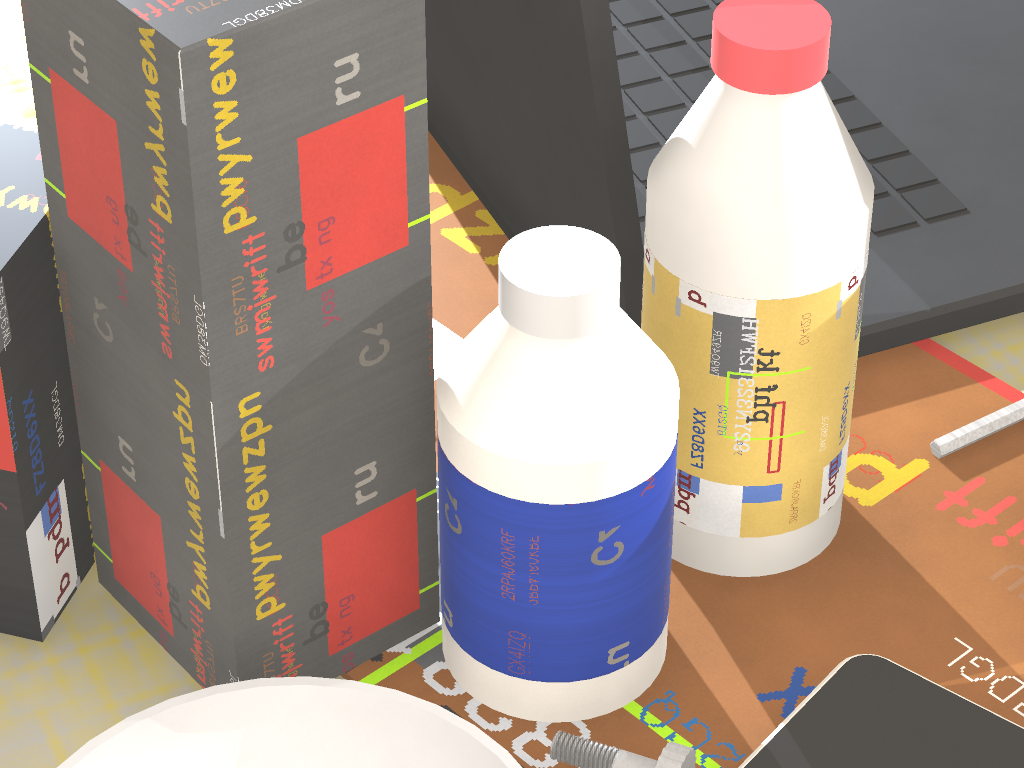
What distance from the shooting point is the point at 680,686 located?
0.70 meters

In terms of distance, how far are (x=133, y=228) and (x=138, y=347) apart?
3.8cm

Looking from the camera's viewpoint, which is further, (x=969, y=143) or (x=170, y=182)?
(x=969, y=143)

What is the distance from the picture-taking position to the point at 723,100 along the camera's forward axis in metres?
0.67

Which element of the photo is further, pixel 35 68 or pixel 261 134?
pixel 35 68

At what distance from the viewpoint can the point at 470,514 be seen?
0.66m

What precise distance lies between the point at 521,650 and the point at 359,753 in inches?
1.99

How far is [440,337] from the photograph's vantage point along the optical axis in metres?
0.82

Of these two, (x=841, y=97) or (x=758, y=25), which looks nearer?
(x=758, y=25)

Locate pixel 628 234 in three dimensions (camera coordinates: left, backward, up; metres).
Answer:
(-0.033, -0.746, 0.043)

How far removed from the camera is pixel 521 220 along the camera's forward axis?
2.757 ft

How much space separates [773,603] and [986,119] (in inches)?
9.81

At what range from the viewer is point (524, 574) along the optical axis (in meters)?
0.66

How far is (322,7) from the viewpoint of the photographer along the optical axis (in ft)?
1.91

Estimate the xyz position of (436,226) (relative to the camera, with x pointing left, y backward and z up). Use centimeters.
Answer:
(2.5, -87.4, 5.3)

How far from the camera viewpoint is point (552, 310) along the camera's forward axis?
0.63 metres

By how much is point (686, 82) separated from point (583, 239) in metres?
0.29
